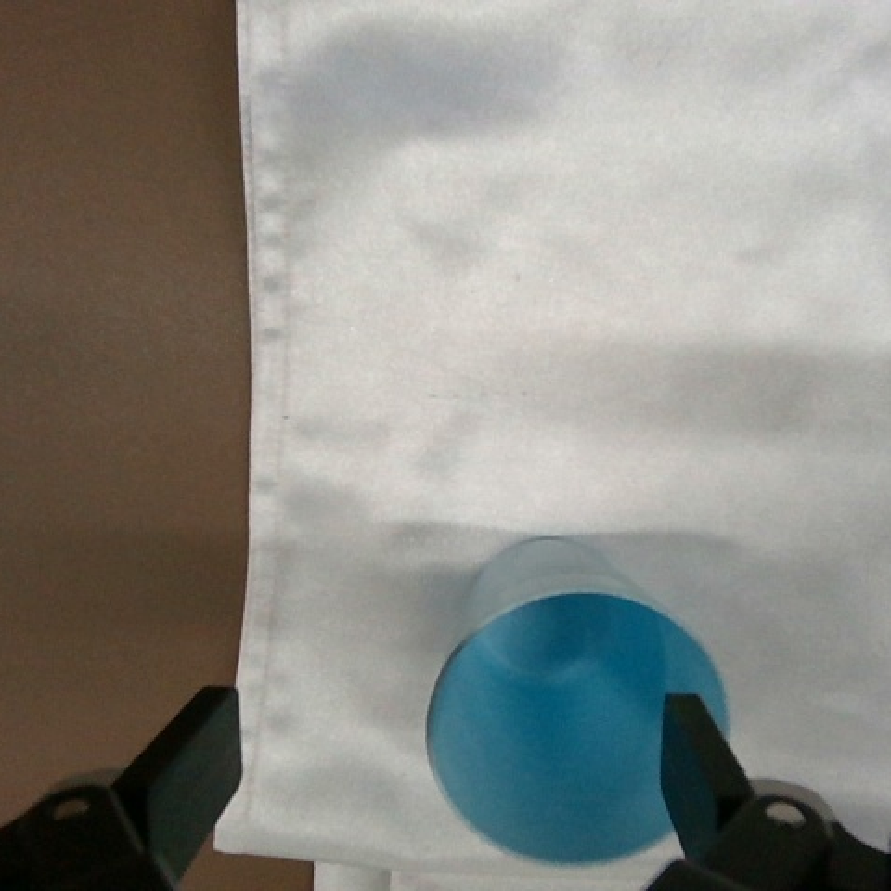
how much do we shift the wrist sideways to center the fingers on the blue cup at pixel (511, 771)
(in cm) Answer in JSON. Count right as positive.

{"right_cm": 1.4}

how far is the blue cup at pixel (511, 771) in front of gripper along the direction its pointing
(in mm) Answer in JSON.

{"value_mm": 46}

